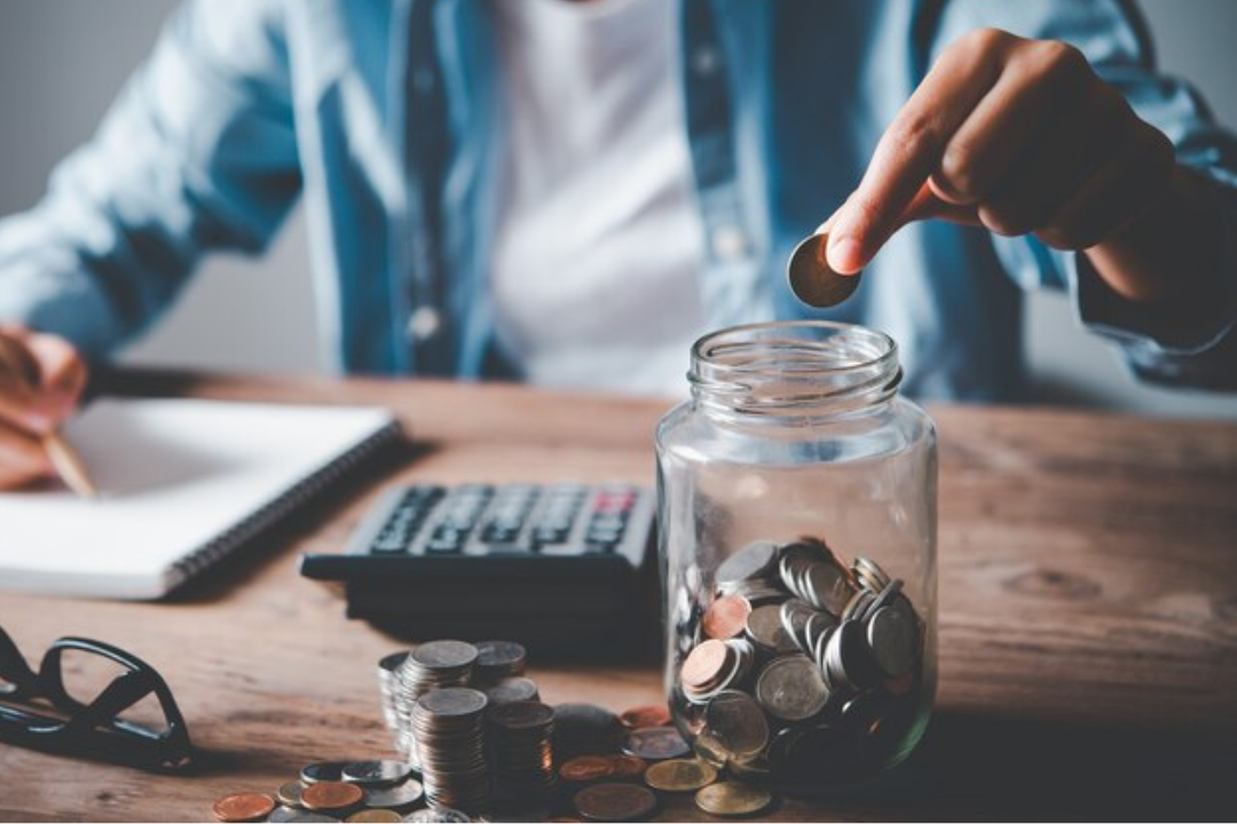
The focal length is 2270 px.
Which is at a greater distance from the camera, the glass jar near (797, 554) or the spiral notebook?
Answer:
The spiral notebook.
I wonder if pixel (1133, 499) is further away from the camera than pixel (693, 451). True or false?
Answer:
True.
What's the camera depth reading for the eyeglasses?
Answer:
0.722 m.
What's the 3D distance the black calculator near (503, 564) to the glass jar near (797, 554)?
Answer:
0.117 m.
